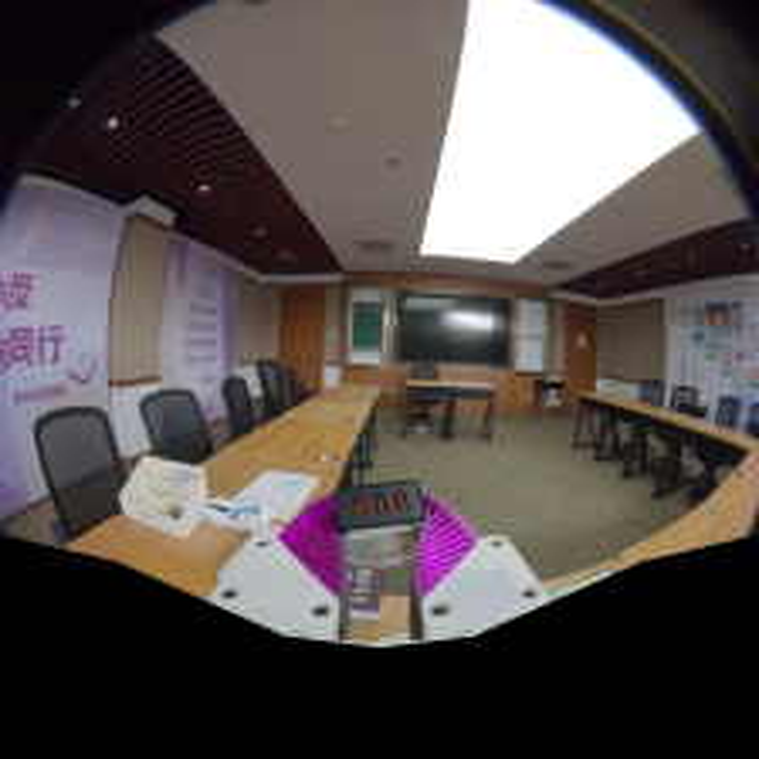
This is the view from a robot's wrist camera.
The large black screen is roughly 125.9 cm across.
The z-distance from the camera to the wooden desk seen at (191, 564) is 39.5 cm.
